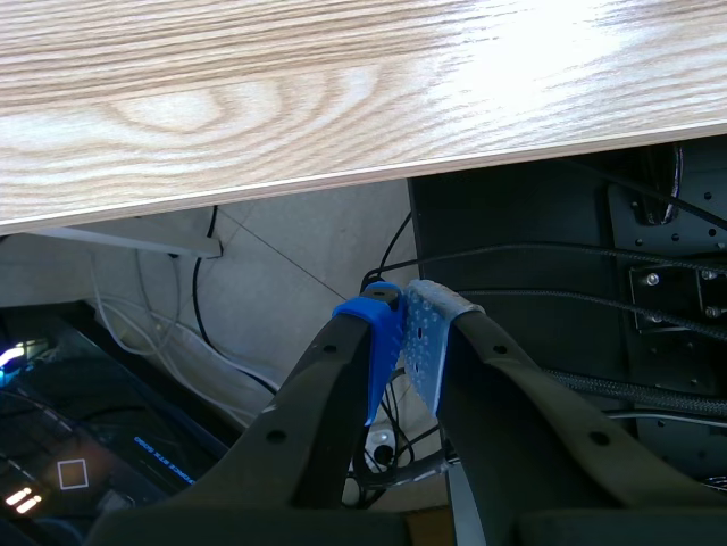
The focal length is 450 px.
For the surface at (183, 427) and the worktop near (228, 92), how much farther from the camera is the first? Reply in plain English. Around 663 millimeters deeper.
Between the worktop near (228, 92) and the surface at (404, 415), how far is it? Reply in plain English. The distance is about 825 millimeters.
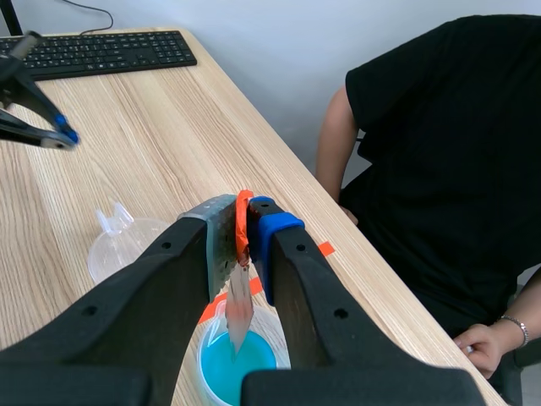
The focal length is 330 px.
Between the keyboard near (102, 52) and the surface at (455, 192), how far is it? Reply in plain English. The distance is about 715 millimeters.
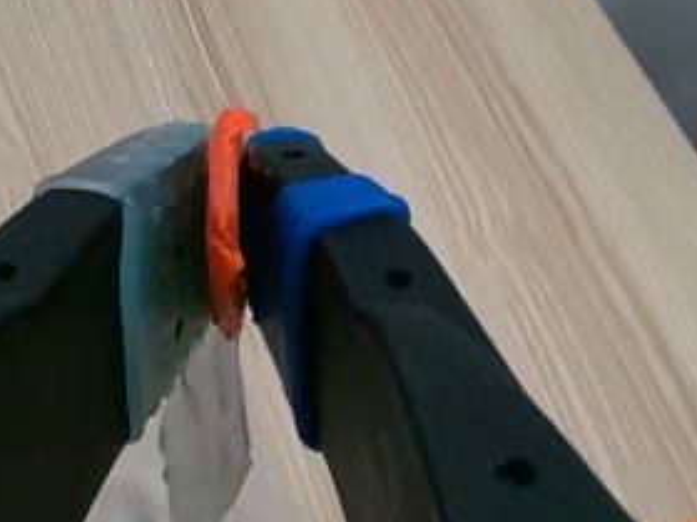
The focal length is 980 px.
Between the surface at (150, 16) and the surface at (252, 503), how far is it? Reply in plain English. The distance is about 221 millimeters.
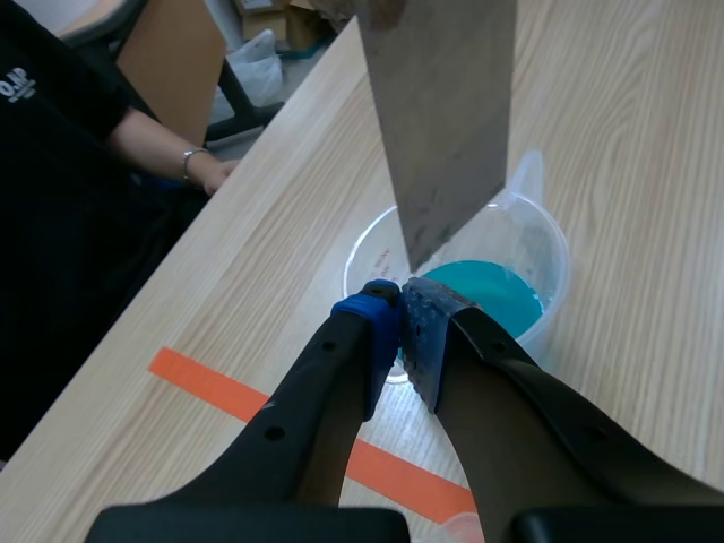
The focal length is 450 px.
Between the surface at (158, 110) and the sheet near (442, 113), how far is it? Reply in plain English. The distance is about 1056 millimeters.
